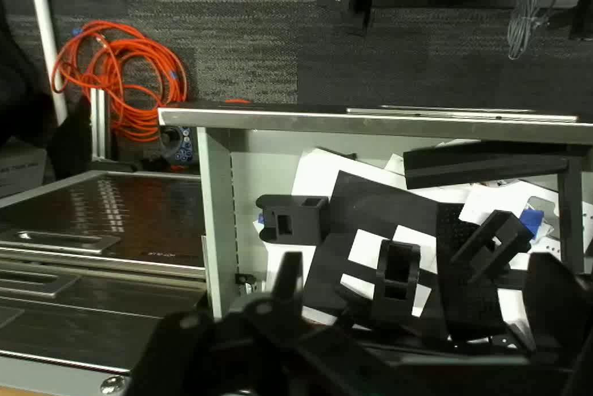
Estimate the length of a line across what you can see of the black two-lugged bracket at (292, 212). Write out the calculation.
Real size ≈ 5.3 cm
Edge pixels: (291, 243), (293, 195)
Size in the image = sqrt((293 - 291)^2 + (243 - 195)^2) = 48 px
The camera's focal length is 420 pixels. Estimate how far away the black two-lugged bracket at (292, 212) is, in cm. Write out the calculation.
Distance = focal length * real size / size in the image = 420 * 5.3 / 48 = 46.4 cm
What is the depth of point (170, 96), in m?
1.218
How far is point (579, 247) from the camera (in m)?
0.405
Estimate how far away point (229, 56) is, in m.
1.179
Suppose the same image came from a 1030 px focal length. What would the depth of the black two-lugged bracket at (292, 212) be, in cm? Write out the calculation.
Distance = focal length * real size / size in the image = 1030 * 5.3 / 48 = 113.7 cm
